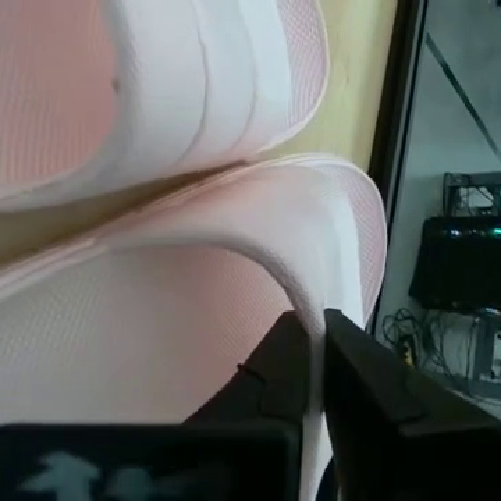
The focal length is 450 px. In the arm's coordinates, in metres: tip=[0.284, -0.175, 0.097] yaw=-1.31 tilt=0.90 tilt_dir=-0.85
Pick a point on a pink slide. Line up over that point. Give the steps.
Pink slide: at (9, 105)
Going straight down, the gripper lands at: (162, 309)
Error right in the picture ≈ -0.054 m
Error up in the picture ≈ 0.051 m
Picture right, in the arm's axes = (cos(yaw), sin(yaw)) = (cos(-1.31), sin(-1.31)) = (0.258, -0.966)
Picture up, in the arm's axes = (-sin(yaw), cos(yaw)) = (0.966, 0.258)
Move = error right · picture right + error up · picture up = -0.054 · (0.258, -0.966) + 0.051 · (0.966, 0.258) = (0.035, 0.065) m
Goal = tip + move = (0.284, -0.175) + (0.035, 0.065) = (0.319, -0.110) m
Distance to move = √(0.035² + 0.065²) = 0.074 m
Lined up to begin with (within 0.02 m)? 0.074 ≥ 0.02, so no
